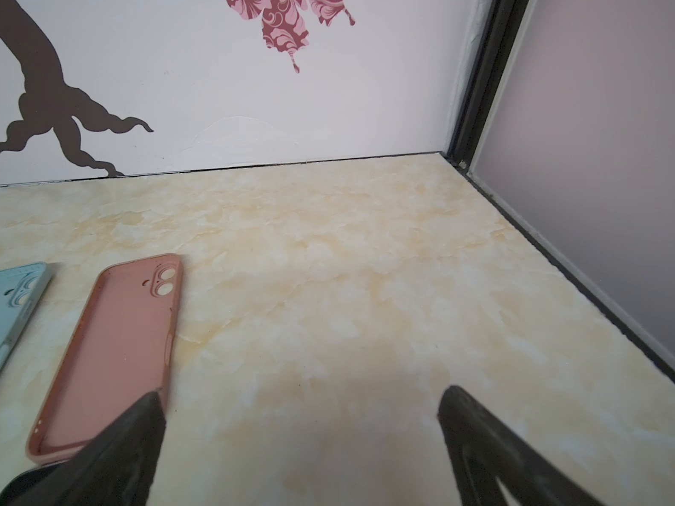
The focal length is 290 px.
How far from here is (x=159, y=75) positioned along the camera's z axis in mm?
362

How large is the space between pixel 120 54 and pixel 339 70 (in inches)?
11.78

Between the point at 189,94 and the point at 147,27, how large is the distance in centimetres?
8.4

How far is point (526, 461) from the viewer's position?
0.070m

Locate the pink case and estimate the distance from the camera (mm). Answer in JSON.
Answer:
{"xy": [121, 352], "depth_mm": 198}

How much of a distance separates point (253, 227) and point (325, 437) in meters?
0.206

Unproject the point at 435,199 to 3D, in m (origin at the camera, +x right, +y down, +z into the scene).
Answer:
(0.117, -0.062, 0.366)

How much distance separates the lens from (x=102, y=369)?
188mm

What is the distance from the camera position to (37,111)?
34.8 cm

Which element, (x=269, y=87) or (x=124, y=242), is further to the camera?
(x=269, y=87)

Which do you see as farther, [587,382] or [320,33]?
[320,33]

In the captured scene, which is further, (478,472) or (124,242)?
(124,242)

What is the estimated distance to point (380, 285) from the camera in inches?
10.38

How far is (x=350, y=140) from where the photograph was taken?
0.471 m

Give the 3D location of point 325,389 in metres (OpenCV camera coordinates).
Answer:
(-0.009, 0.085, 0.196)

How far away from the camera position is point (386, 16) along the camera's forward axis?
1.275 ft

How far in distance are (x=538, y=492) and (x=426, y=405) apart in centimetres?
13.9

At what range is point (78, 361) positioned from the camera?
0.190 meters
